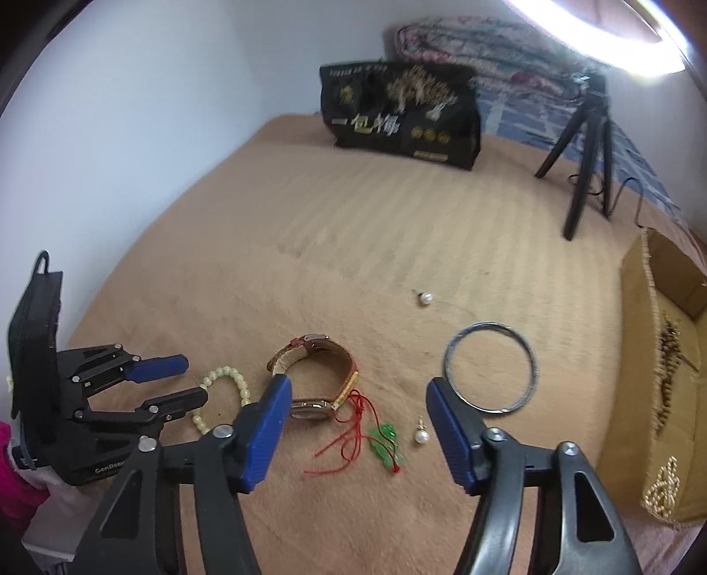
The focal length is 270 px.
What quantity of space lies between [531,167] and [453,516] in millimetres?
439

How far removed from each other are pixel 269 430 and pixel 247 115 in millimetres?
625

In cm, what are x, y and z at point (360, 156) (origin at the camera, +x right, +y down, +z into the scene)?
(0.7, -22.5, 36.1)

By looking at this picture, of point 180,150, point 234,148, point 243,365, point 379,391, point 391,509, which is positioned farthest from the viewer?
point 234,148

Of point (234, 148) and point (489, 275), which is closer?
point (489, 275)

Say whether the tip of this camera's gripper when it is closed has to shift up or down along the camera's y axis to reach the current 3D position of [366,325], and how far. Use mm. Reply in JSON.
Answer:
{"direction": "up", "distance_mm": 23}

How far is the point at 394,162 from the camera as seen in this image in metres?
0.337

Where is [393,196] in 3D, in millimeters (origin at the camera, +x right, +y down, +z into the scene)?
(43, -127, 292)

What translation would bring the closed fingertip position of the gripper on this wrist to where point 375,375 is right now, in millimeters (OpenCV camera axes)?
(12, 10, 54)

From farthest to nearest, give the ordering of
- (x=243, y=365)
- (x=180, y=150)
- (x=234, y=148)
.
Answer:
(x=234, y=148) → (x=180, y=150) → (x=243, y=365)

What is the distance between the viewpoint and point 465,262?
0.738 ft

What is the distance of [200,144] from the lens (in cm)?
40.0

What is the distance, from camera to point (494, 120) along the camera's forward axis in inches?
17.74

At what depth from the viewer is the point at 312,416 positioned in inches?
6.62

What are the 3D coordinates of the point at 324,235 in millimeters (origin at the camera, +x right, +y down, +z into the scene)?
(-32, -73, 270)

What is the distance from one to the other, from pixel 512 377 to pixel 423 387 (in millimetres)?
65

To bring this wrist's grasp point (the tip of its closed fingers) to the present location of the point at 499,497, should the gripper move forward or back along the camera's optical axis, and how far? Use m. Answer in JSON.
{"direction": "back", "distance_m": 0.083}

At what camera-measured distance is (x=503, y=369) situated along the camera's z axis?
0.168 metres

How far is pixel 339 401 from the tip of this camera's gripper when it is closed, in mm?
42

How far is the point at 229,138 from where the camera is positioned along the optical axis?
44.7 cm

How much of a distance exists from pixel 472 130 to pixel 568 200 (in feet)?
0.527

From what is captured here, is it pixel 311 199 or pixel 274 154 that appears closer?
pixel 311 199

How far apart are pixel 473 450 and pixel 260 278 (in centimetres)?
23.4

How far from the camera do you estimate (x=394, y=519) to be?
12.8cm

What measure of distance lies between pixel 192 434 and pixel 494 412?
9.00 inches

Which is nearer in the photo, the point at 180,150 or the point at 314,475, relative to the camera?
the point at 314,475

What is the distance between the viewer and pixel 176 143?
0.354m
